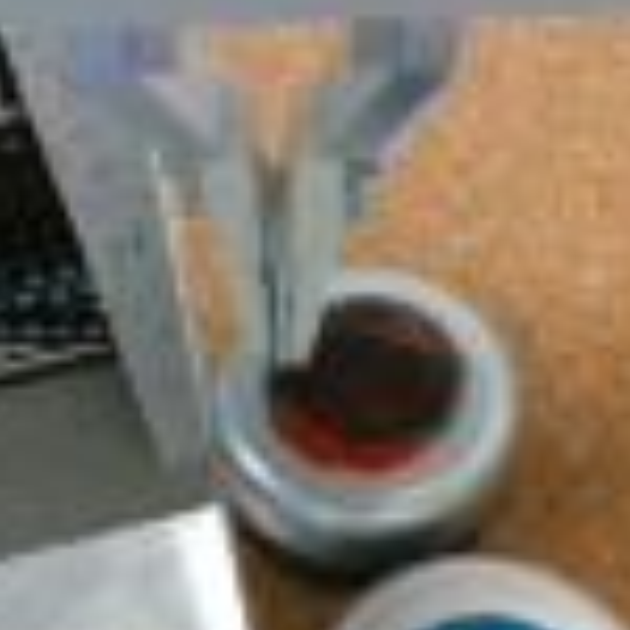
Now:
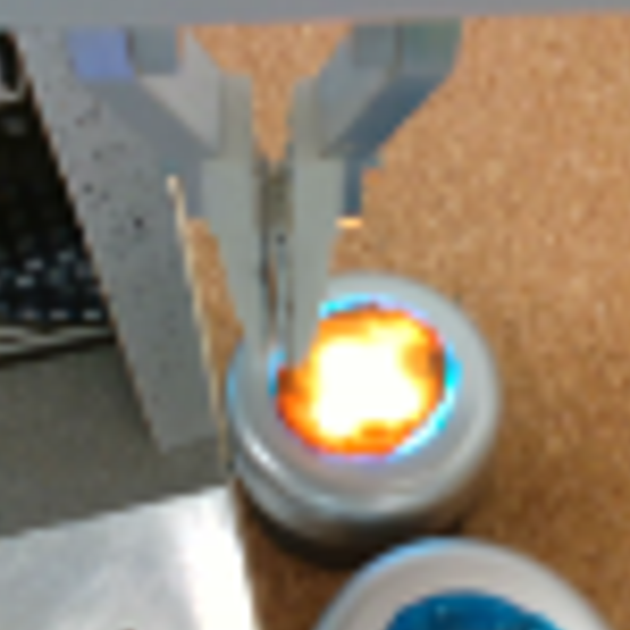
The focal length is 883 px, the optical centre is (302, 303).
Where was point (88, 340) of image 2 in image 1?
[90, 356]
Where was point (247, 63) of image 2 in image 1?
[238, 55]
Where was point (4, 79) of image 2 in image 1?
[2, 97]
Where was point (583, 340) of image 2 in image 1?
[602, 335]
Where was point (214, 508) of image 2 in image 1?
[217, 525]
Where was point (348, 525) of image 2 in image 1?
[353, 541]
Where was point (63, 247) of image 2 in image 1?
[63, 264]
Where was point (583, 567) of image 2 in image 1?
[611, 582]
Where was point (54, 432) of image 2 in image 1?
[57, 451]
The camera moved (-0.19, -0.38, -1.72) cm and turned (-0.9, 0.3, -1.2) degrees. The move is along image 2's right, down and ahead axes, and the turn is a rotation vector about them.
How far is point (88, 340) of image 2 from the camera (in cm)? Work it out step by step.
In image 1: (90, 356)
Lens distortion: small
Without the rotation = (90, 356) rotated by (0.9, -0.3, 1.2) degrees = (84, 338)
Shift in x = 84 - 88 = -4 px, too small to triangulate
Estimated depth ≈ 171.5 cm
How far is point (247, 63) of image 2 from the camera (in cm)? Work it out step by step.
In image 1: (238, 55)
Lens distortion: small
Without the rotation = (238, 55) rotated by (0.9, -0.3, 1.2) degrees = (238, 39)
Shift in y = 39 - 63 = -24 px
Pixels from centre = 39 - 303 = -264 px
Depth = (focal length · move down - pixels from centre · move ahead) / shift = (883 · (-0.38) - (-264) · (-1.72)) / (-24) = (-335.54 - 454.08) / (-24) = -789.62 / (-24) = 32.9 cm
